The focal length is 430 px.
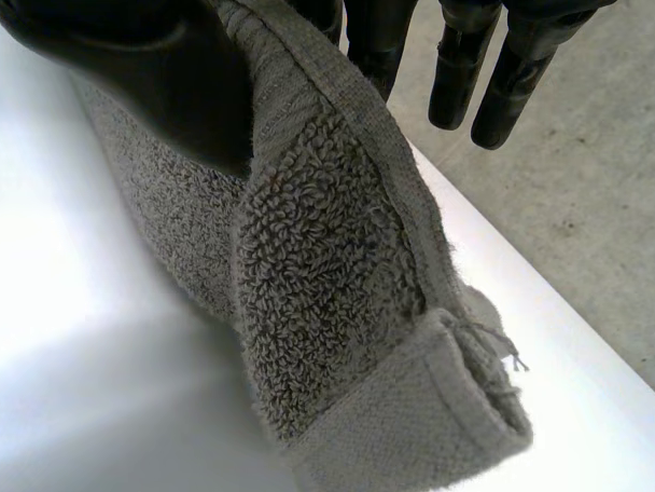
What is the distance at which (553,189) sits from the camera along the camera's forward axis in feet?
1.989

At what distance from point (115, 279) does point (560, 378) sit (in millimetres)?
430

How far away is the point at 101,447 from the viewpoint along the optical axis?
180 millimetres

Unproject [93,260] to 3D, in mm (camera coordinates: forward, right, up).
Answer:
(231, -129, -8)

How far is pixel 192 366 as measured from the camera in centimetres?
22.1

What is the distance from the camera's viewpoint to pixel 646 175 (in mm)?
539

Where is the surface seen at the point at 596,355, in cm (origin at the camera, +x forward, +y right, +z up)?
(52.8, 33.3, -13.5)

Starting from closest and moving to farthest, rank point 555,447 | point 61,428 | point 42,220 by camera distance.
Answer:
1. point 61,428
2. point 42,220
3. point 555,447

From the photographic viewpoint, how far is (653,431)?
468mm

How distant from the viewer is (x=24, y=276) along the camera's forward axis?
0.682 feet

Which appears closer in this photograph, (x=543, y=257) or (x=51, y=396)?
(x=51, y=396)

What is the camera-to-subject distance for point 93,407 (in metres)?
0.187

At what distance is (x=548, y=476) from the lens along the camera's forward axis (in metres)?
0.326

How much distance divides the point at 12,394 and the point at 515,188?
63.7 cm

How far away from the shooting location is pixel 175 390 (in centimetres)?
20.9

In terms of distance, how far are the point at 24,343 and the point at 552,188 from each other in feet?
2.079

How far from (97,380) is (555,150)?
623mm

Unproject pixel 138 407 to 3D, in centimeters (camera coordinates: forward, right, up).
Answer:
(19.6, -8.8, -7.5)

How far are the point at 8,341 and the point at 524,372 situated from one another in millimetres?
405

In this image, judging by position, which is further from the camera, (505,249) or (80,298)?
(505,249)

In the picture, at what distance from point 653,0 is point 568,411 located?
505 millimetres

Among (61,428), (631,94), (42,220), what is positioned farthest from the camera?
(631,94)

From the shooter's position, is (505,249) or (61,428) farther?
(505,249)
